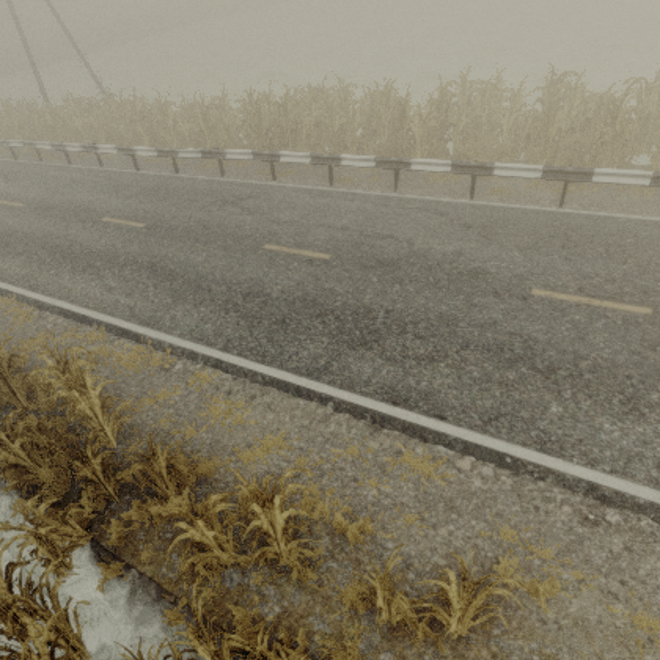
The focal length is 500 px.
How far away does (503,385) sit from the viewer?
25.9 feet

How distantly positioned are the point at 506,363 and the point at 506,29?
31.8 metres

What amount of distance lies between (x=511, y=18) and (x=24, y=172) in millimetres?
31073

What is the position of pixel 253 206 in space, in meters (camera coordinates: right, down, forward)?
(-2.19, -3.32, 14.20)

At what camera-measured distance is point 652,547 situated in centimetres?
592

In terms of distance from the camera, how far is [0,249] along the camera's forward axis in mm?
13841

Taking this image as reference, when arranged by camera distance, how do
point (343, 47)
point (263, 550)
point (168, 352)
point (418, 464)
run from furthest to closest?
1. point (343, 47)
2. point (168, 352)
3. point (418, 464)
4. point (263, 550)

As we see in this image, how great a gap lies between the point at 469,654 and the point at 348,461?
281 cm

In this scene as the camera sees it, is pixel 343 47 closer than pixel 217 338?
No

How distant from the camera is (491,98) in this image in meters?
16.4

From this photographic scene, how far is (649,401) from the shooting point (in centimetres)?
742

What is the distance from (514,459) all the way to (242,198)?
35.5 ft

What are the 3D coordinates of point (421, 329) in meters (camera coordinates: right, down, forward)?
(1.53, 0.04, 9.10)

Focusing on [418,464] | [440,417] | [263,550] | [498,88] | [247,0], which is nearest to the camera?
[263,550]

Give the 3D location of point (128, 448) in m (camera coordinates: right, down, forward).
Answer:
(-3.27, 1.92, 7.59)

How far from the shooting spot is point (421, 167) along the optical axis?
13590 mm

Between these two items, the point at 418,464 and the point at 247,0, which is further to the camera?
the point at 247,0

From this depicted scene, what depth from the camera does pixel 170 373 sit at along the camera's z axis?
9.05m

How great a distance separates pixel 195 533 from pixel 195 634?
1148 mm

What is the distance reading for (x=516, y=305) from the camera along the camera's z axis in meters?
9.40

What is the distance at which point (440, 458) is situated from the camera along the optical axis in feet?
23.3

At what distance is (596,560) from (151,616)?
17.3ft

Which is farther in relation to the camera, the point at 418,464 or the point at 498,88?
the point at 498,88
